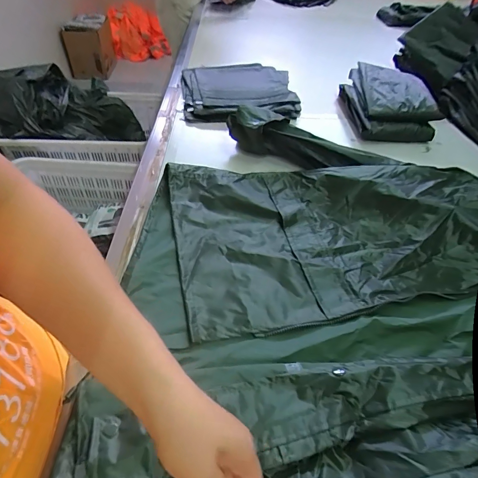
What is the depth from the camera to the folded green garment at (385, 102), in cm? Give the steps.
Edges: (341, 102), (435, 102)
Physical size across the line of sight ≈ 26.4 cm
Apparent size = 435 − 341 = 94 px
Focal length ≈ 330 px
Depth = focal length × physical size ÷ apparent size = 330 × 26.4 ÷ 94 = 92.7 cm
